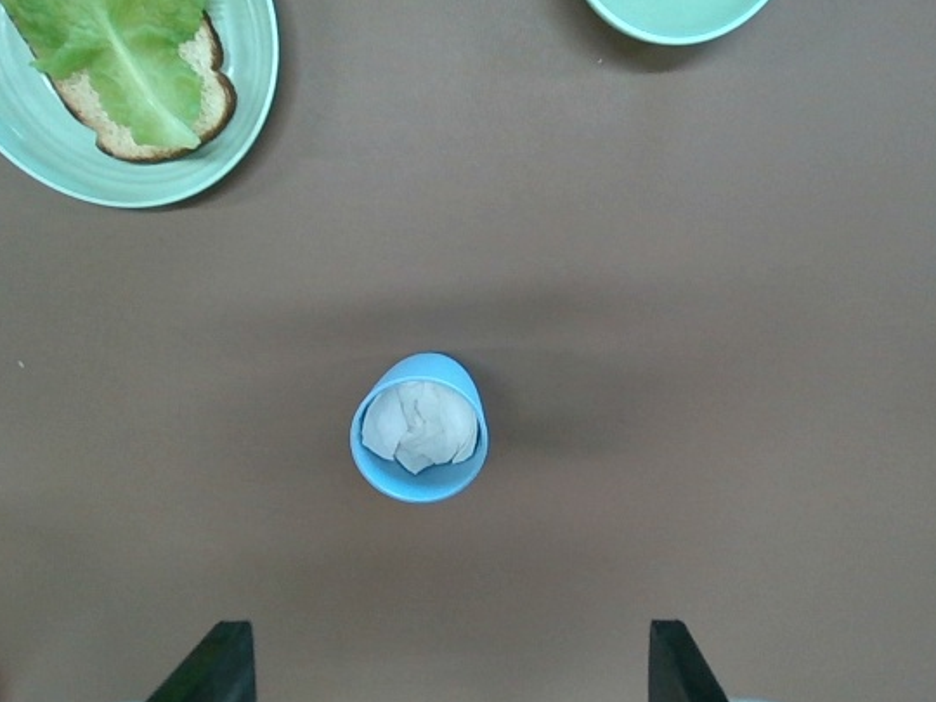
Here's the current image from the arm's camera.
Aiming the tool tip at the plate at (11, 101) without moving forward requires 28.9 cm to the left and 21.3 cm up.
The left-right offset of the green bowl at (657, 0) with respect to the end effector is 10.7 cm to the right.
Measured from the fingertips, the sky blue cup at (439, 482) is 25.7 cm away.
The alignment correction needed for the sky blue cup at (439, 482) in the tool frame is 2.5 cm to the left and 2.3 cm down.
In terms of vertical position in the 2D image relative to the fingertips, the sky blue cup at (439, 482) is further up.
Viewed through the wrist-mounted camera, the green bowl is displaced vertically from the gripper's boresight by 27.0 cm up.
